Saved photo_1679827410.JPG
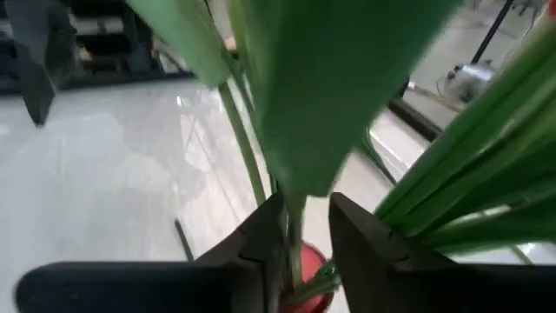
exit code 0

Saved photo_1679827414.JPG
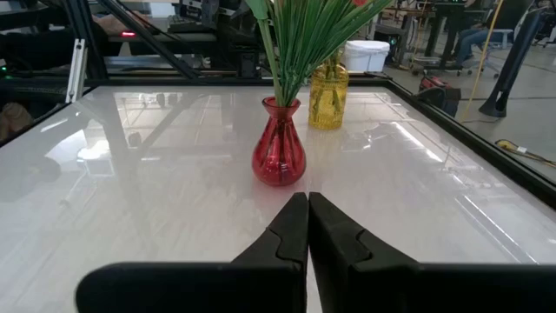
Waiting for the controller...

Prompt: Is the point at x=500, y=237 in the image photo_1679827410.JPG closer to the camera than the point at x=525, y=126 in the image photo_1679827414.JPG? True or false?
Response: true

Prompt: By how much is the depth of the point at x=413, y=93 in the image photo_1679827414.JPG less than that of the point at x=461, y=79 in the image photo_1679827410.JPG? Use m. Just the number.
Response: 2.006

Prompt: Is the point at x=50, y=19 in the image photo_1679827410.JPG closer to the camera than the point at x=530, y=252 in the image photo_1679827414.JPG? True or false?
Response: true

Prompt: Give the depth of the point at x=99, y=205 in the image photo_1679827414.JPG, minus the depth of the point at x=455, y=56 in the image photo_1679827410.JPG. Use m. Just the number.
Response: -2.937

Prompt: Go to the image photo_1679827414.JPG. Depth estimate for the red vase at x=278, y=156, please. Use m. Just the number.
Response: 0.331

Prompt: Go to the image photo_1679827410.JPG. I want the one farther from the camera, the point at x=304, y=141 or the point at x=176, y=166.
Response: point at x=176, y=166

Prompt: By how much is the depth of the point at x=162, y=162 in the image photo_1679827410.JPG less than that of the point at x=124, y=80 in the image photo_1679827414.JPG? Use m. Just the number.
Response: 0.341

